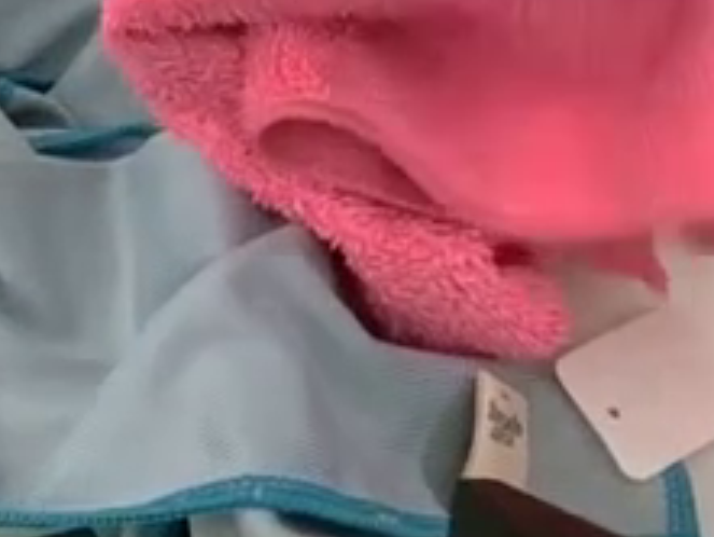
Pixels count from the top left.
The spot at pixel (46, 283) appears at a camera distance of 28.1 cm.
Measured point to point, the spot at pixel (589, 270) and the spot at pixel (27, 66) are 17.5 cm apart.
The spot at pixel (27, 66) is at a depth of 31.8 cm.
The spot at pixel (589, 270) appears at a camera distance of 31.0 cm.
